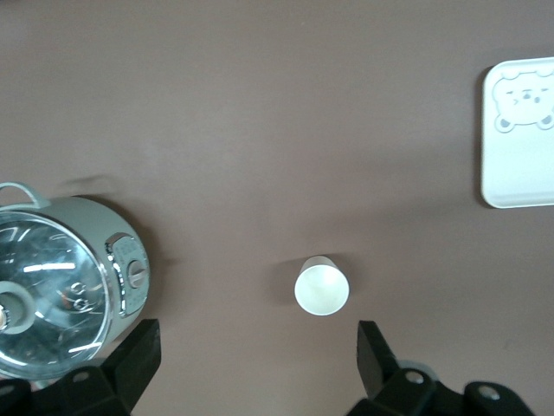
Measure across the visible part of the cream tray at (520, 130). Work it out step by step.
Real span ≈ 22.2 cm
Opposite edges: (517, 60), (517, 207)
Apparent span = 207 - 60 = 147 px
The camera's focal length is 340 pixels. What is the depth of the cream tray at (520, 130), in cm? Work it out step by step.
Distance from the camera = focal length · real span / apparent span = 340 · 22.2 / 147 = 51.3 cm
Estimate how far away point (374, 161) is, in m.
0.533
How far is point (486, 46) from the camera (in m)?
0.500
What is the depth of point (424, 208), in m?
0.541
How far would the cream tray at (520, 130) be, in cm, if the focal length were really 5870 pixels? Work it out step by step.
Distance from the camera = focal length · real span / apparent span = 5870 · 22.2 / 147 = 886.5 cm
